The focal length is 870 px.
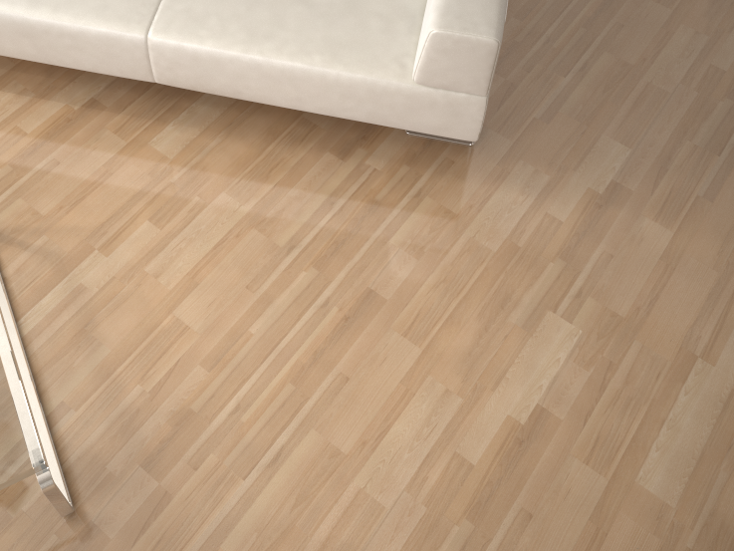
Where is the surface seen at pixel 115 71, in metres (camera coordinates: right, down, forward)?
(-0.68, -0.54, 2.28)

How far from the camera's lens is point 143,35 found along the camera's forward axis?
2.15m

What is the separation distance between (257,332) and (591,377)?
0.80m

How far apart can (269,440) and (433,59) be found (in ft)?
3.12

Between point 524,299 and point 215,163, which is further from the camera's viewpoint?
point 215,163

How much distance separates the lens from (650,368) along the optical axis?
7.25ft

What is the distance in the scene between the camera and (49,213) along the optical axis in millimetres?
2316

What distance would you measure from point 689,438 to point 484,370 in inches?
18.7

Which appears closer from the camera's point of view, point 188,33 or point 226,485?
point 226,485

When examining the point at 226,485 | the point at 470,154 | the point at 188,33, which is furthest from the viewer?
the point at 470,154

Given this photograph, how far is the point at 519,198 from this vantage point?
95.4 inches

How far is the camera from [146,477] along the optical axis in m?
2.01

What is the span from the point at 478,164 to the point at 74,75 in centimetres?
124

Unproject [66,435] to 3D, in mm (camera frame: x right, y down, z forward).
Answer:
(-679, 356, 2045)

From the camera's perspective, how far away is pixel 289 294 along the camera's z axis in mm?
2245

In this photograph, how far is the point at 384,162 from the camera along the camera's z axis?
246 centimetres

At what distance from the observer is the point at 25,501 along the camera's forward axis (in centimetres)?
197

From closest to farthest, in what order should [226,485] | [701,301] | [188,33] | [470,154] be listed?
1. [226,485]
2. [188,33]
3. [701,301]
4. [470,154]

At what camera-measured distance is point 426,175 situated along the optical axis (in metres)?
2.44

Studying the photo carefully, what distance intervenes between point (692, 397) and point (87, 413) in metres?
1.41

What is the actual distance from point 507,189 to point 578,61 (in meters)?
0.56

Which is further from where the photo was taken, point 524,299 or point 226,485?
point 524,299

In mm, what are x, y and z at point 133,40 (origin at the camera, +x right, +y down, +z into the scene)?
(-603, -598, 2165)
